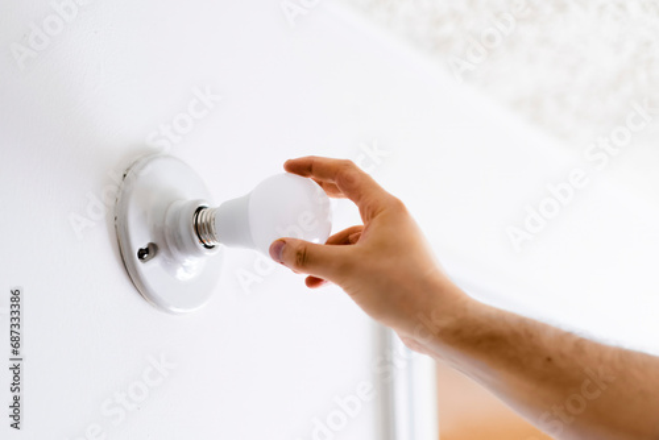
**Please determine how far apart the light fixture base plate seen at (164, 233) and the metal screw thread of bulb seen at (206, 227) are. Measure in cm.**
~3.1 cm.

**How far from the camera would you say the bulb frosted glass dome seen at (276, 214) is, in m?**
~0.633 m.

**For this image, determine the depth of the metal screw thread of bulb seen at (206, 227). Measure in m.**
~0.679 m.

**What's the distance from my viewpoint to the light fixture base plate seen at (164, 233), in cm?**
~68.6 cm.

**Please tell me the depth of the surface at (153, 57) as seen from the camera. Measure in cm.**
~70.6 cm.

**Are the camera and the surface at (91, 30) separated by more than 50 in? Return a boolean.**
False

